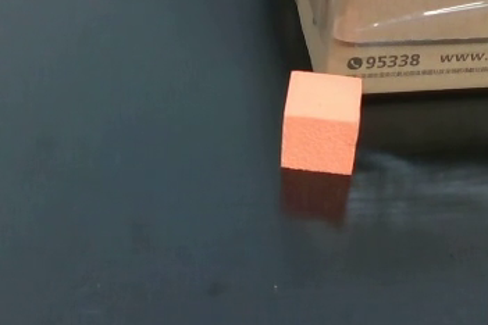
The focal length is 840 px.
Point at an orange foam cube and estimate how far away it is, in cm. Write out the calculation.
Position in the image: (321, 115)
Edges: (315, 170), (327, 74)
Size in pixels = sqrt((327 - 315)^2 + (170 - 74)^2) = 97 px
Actual size ≈ 5.1 cm
Depth = focal length * actual size / size in pixels = 840 * 5.1 / 97 = 44.2 cm
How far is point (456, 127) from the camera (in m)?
0.462
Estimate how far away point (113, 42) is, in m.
0.519
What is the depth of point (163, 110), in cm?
47.0
